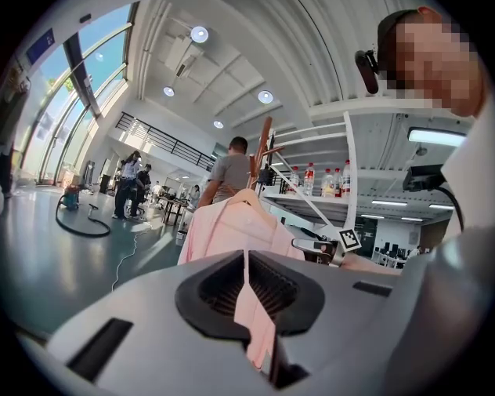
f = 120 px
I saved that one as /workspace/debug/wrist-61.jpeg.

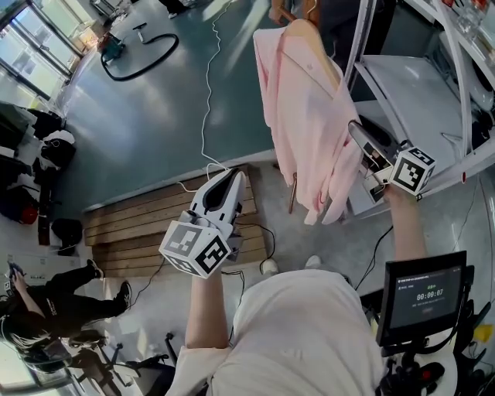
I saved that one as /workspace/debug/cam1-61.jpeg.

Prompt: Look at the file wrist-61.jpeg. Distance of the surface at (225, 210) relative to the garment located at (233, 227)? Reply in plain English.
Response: Just about 7.4 centimetres.

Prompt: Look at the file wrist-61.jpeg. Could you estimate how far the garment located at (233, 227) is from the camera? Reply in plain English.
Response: Estimated at 41.0 centimetres.

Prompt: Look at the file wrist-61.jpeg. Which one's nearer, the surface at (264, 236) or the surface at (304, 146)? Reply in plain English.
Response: Looks like the surface at (264, 236).

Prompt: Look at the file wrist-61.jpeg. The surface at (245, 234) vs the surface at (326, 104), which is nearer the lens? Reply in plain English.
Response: The nearer one is the surface at (245, 234).

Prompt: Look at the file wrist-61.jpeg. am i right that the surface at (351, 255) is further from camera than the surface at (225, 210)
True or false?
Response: false

